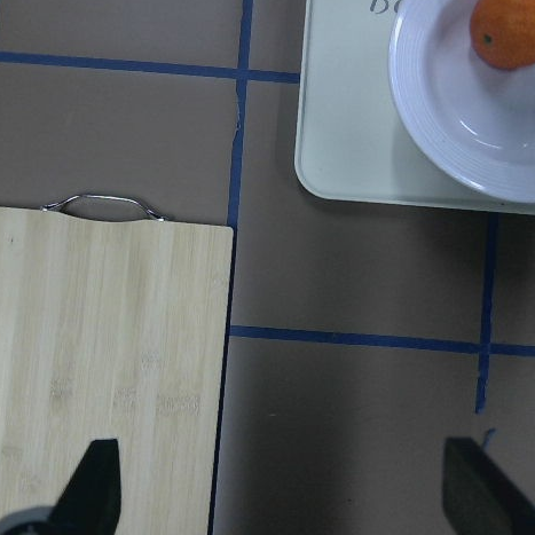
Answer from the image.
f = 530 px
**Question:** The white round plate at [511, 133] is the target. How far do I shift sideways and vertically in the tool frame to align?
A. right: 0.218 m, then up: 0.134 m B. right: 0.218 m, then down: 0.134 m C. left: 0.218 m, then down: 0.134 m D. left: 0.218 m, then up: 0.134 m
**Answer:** A

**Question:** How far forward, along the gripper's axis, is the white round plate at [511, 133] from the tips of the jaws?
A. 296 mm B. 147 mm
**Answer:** A

